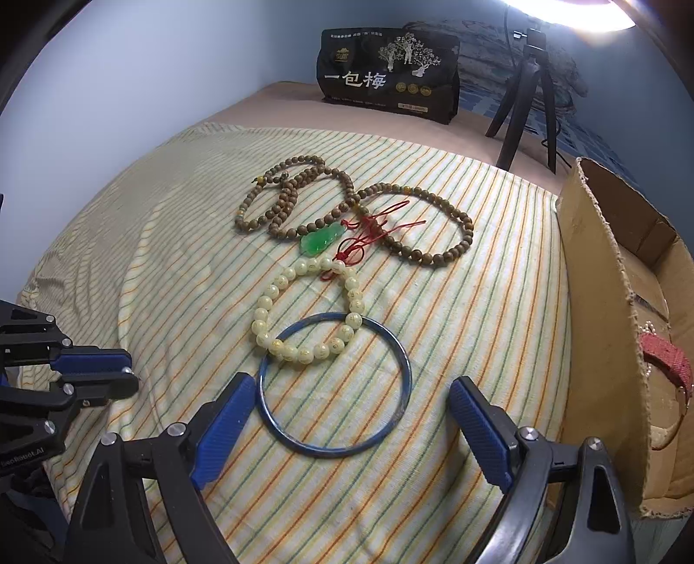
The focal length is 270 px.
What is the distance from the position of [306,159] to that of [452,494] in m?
0.278

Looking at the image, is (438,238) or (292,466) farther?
(438,238)

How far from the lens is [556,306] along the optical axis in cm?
13.2

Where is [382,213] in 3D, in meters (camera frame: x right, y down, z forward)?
(0.024, -0.062, 0.180)

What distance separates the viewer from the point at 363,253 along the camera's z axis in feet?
0.519

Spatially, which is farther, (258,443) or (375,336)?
(375,336)

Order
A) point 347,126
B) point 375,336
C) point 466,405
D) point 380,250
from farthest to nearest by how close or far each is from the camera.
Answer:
1. point 347,126
2. point 380,250
3. point 375,336
4. point 466,405

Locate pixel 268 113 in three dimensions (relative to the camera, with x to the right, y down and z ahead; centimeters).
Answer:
(-13.7, -32.0, 35.6)

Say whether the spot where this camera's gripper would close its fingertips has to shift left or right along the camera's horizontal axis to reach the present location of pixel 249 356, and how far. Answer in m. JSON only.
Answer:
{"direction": "left", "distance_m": 0.051}

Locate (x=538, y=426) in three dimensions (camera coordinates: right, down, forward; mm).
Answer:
(93, 61, 96)

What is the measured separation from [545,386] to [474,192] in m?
0.166

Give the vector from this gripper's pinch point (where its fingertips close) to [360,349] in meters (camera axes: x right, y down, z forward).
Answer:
(0.004, -0.014, -0.003)

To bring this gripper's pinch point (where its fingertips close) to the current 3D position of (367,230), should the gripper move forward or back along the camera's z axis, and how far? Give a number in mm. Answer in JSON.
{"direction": "forward", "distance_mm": 39}

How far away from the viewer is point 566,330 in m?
0.123

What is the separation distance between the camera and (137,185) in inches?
9.97

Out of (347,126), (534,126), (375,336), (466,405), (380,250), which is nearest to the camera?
(466,405)

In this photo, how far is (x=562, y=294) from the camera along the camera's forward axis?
0.137 metres

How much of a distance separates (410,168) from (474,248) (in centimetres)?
10.9

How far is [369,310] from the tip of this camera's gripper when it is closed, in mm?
34

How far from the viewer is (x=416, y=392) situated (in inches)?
4.44

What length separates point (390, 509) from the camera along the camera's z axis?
8.4 cm

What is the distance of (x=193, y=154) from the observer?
0.277 m

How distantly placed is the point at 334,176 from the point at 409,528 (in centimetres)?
24.6

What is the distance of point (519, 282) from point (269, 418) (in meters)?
0.161

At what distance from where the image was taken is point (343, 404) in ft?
0.366

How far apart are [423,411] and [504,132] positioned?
462 millimetres

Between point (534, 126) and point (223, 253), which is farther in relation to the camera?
point (534, 126)
